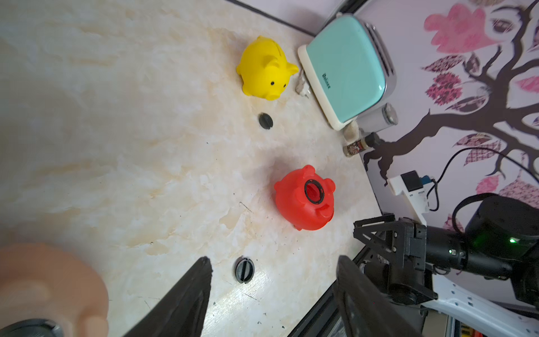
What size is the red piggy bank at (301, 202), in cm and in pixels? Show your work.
Real size ~ 11.1 cm
Opposite edges: (284, 216), (331, 180)
Size in pixels = sqrt((331 - 284)**2 + (216 - 180)**2) = 59 px
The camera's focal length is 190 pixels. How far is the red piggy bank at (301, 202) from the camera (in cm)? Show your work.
Distance = focal length * real size / size in pixels = 190 * 11.1 / 59 = 35.7 cm
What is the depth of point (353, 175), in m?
0.629
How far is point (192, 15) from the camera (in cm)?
40.0
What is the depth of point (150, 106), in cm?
30.0
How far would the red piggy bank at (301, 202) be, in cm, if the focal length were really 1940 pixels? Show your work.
Distance = focal length * real size / size in pixels = 1940 * 11.1 / 59 = 365.0 cm
